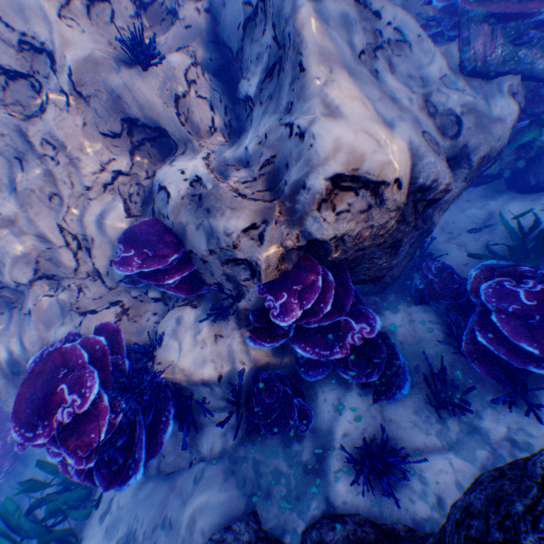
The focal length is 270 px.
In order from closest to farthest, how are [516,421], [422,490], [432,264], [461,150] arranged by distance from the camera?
[422,490]
[516,421]
[461,150]
[432,264]

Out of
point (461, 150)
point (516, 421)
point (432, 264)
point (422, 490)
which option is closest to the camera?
point (422, 490)

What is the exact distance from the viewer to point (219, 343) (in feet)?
11.4

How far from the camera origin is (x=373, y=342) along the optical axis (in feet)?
10.7

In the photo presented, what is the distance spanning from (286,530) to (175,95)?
5.16 metres

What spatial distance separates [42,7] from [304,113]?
3.49 meters

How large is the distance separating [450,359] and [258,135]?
3.73m

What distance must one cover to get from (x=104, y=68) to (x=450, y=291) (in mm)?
5516

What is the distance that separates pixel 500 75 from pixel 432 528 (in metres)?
6.15

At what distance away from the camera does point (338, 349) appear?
123 inches

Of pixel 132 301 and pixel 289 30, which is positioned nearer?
pixel 289 30

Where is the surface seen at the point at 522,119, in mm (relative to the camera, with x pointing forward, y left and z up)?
(4742, -4364, 2660)

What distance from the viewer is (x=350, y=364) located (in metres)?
3.31

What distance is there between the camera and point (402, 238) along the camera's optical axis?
3.25 m

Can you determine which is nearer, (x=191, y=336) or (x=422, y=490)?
(x=422, y=490)

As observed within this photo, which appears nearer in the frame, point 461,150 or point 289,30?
point 289,30

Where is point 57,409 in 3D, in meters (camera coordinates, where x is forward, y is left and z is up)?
(2.61, 2.06, -1.32)

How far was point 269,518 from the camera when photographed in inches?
105

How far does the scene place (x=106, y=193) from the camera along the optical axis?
3906 millimetres

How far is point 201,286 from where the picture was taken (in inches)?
141

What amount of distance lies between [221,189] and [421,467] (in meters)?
3.70

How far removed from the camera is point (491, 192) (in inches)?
226

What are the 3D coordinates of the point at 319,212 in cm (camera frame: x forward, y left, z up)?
(278, -48, 61)
